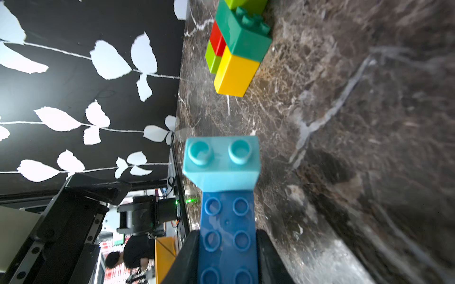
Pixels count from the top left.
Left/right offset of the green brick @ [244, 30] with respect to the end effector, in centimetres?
Right by 1.3 centimetres.
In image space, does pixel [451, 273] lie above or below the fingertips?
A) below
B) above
A) below
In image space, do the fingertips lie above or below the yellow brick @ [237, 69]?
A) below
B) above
A) below
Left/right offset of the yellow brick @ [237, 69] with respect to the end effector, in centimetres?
Right by 1.0 centimetres.
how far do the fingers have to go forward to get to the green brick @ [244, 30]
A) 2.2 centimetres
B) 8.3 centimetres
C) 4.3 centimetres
B) 8.3 centimetres
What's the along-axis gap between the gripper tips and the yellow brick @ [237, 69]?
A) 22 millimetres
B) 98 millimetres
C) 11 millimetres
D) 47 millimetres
B) 98 millimetres
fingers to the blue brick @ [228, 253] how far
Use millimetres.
15 millimetres.
